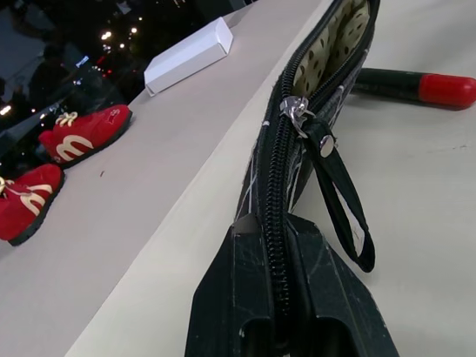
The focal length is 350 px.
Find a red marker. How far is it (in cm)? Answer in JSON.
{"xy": [456, 91], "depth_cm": 20.6}
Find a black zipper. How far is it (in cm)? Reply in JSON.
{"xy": [274, 209], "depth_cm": 8.6}
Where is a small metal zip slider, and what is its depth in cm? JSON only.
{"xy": [294, 106], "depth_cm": 11.3}
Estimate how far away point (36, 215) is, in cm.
46.3
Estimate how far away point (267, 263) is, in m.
0.071
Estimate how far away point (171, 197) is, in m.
0.322
